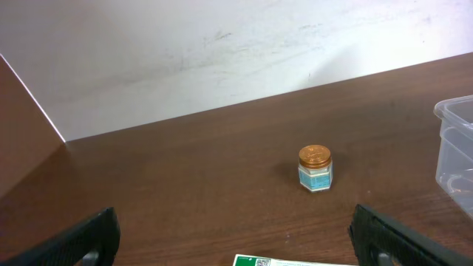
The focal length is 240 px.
the small jar aperture needed: 4.1 cm
depth to the small jar: 30.0 cm
length of the small jar: 6.1 cm
